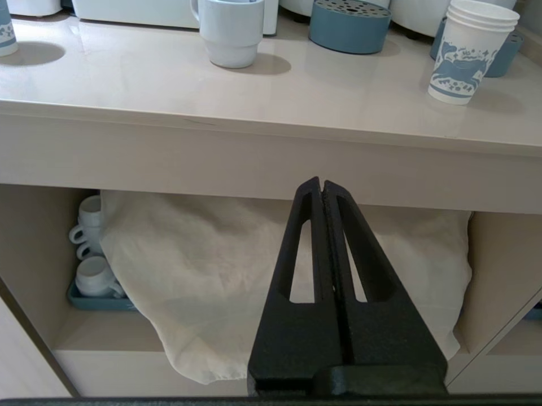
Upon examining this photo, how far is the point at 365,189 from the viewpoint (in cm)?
42.1

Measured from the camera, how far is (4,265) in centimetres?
53.8

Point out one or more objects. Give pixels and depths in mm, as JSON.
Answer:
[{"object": "cream cloth", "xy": [244, 271], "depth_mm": 665}, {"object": "tall cup", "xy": [465, 53], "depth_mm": 391}]

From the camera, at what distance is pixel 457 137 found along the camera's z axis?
37.4 centimetres

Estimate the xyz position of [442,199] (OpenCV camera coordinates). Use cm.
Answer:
(20.8, -0.5, 43.2)

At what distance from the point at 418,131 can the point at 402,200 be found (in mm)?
92

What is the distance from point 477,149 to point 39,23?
0.566 metres

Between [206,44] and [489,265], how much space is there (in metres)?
0.624

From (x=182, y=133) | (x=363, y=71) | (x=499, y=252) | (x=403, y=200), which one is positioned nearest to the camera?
(x=182, y=133)

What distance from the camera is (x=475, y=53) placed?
38.8 cm

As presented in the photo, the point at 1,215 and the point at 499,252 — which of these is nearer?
the point at 1,215

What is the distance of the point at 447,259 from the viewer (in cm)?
68.7

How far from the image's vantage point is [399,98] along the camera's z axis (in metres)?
0.432

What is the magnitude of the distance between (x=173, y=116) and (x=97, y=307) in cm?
52.2

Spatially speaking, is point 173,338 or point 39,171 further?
point 173,338

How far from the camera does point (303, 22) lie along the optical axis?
0.625 meters

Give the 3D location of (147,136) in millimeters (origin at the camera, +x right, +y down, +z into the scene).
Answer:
(-121, -66, 372)

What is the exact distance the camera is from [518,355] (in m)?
0.726
